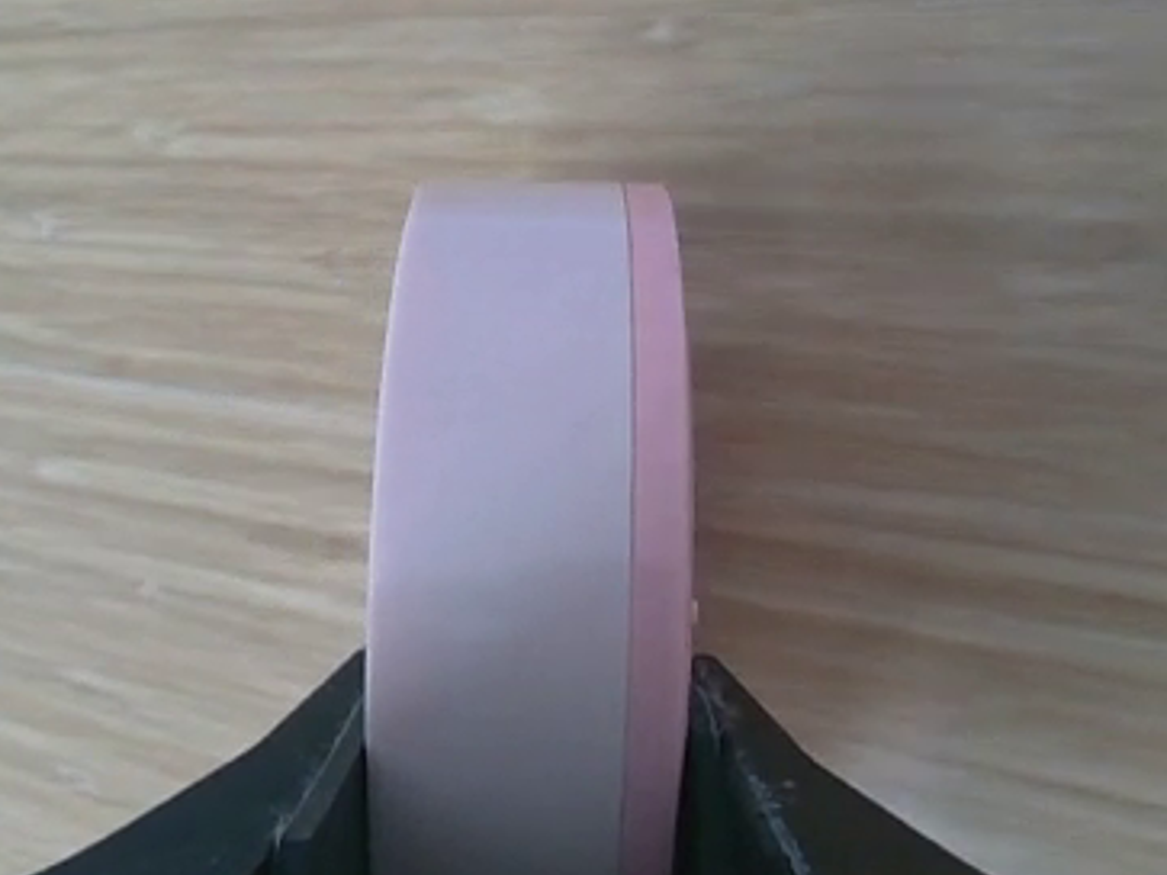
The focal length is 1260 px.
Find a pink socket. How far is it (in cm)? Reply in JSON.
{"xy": [532, 516], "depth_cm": 10.3}
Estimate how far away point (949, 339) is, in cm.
18.1
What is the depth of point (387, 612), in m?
0.10
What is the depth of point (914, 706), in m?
0.19
